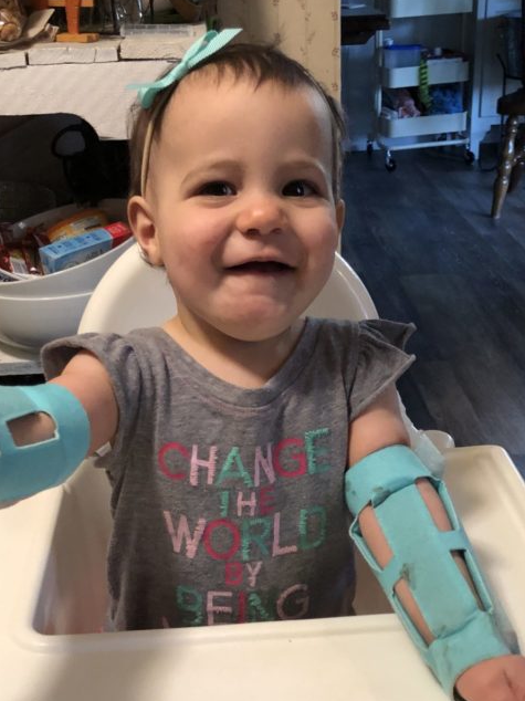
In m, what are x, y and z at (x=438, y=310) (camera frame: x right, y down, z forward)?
(0.52, -0.12, 2.79)

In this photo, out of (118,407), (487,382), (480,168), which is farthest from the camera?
(480,168)

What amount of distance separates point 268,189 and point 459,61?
12.8 feet

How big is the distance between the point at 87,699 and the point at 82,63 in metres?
0.83

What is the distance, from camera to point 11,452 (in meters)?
0.52

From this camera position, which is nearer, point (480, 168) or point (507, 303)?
point (507, 303)

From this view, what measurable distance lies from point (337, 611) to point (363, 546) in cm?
19

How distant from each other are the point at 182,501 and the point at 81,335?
16cm

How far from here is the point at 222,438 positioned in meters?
0.73

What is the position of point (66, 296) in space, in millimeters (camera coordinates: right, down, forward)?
(-263, -72, 1232)

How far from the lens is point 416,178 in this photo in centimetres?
420

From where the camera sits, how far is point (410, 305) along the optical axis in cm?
282

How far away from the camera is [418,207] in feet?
12.4

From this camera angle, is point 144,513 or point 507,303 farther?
point 507,303

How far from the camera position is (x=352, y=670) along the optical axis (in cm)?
58

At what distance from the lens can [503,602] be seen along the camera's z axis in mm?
646

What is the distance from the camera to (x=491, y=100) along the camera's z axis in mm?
4479

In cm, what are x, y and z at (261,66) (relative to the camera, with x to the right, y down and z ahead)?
(0, -21, 69)

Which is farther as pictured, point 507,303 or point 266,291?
point 507,303

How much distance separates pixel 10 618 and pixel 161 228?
31cm

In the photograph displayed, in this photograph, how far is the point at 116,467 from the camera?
0.75m

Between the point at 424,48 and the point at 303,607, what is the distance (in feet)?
13.3

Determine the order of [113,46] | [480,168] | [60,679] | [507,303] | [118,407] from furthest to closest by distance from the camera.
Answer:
1. [480,168]
2. [507,303]
3. [113,46]
4. [118,407]
5. [60,679]
